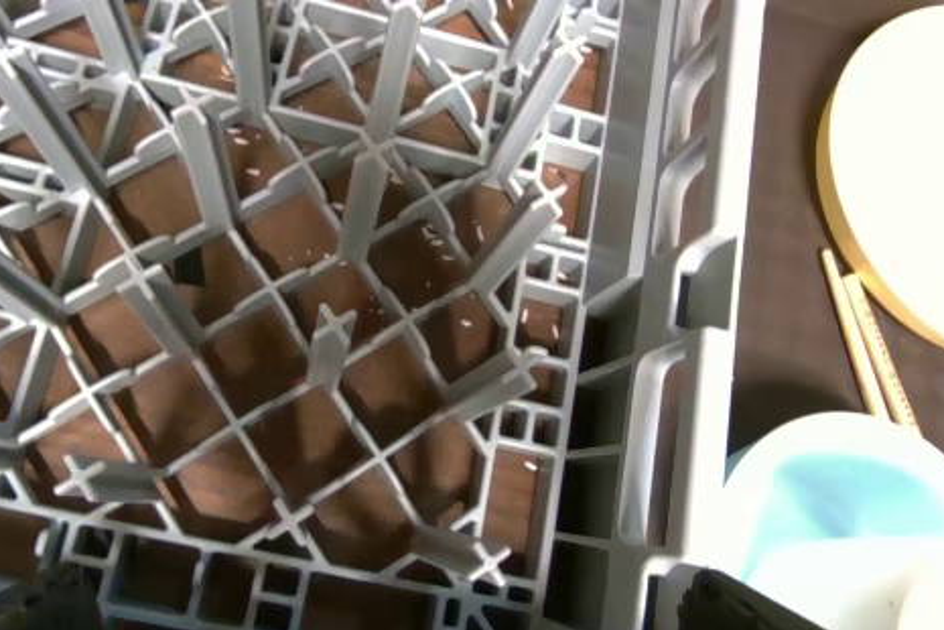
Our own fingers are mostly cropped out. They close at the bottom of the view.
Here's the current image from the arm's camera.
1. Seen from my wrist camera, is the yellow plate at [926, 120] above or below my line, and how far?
Target offset 40 millimeters up.
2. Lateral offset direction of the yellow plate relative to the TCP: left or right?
Right, that's it.
